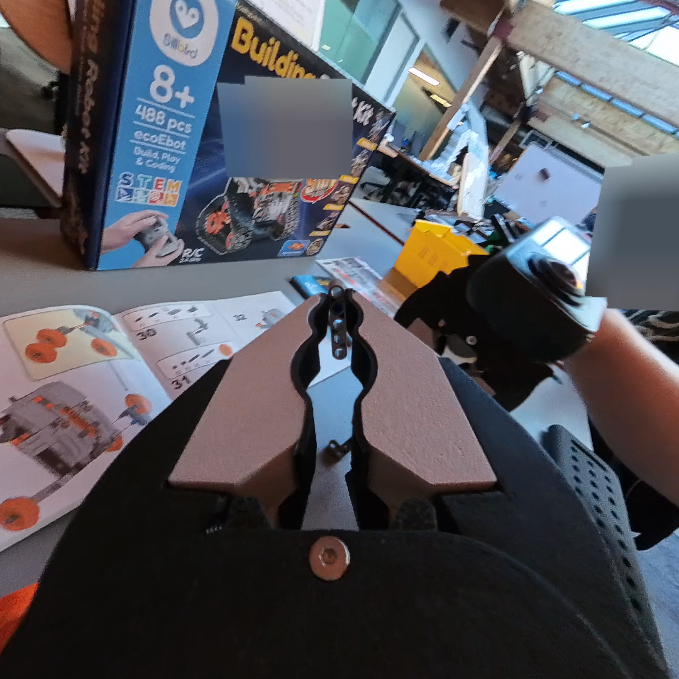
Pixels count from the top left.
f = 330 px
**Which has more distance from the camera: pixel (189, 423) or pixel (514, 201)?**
pixel (514, 201)

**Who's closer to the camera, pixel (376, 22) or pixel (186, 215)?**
pixel (186, 215)

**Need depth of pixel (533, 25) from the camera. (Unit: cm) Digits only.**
457

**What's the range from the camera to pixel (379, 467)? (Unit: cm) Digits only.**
7

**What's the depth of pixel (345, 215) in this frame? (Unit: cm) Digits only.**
79

